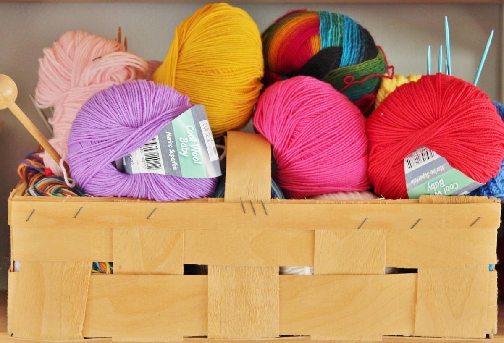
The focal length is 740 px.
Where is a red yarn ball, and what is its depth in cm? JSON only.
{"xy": [313, 137], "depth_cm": 47.4}
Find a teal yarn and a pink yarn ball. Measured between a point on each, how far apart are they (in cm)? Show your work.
Teal yarn: pixel (324, 53), depth: about 50.4 cm
Pink yarn ball: pixel (80, 79), depth: about 49.9 cm
Offset in the image plane: about 16.6 cm
Depth offset = 50.4 - 49.9 = 0.5 cm
Total distance = sqrt(offset in the image plane^2 + depth offset^2) = sqrt(16.6^2 + 0.5^2) = 16.6 cm
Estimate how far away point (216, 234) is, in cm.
46.3
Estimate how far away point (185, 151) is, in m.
0.461
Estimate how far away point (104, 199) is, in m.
0.464
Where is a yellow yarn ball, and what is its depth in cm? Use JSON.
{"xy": [216, 64], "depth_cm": 48.6}
